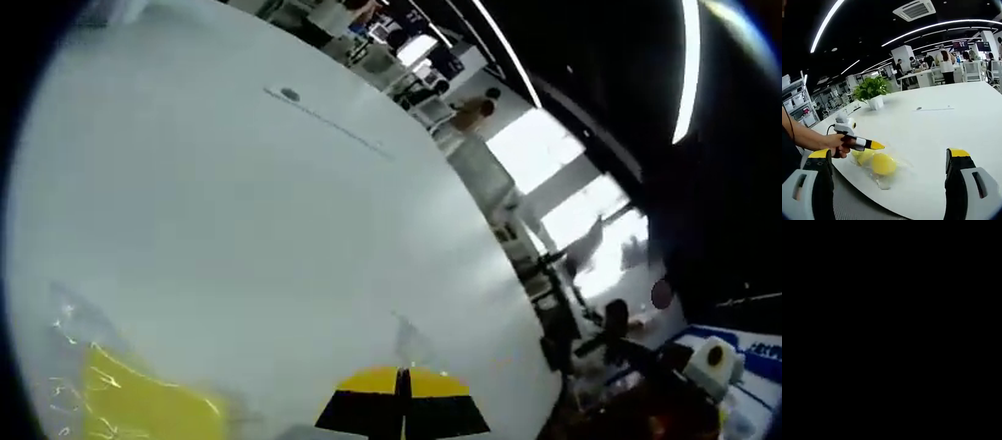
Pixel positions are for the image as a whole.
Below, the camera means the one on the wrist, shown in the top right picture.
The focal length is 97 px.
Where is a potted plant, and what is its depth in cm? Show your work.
Position in the image: (872, 94)
Endpoints: (866, 101), (882, 77)
Size in the image = √((882 - 866)² + (101 - 77)²) = 29 px
Physical size ≈ 27.4 cm
Distance from the camera = focal length × physical size / size in the image = 97 × 27.4 / 29 = 91.6 cm
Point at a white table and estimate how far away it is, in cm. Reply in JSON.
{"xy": [961, 124], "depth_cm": 34.4}
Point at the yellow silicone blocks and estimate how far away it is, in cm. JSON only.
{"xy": [879, 163], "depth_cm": 28.1}
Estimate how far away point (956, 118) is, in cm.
39.8
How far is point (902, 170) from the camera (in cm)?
26.9
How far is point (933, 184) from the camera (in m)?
0.18
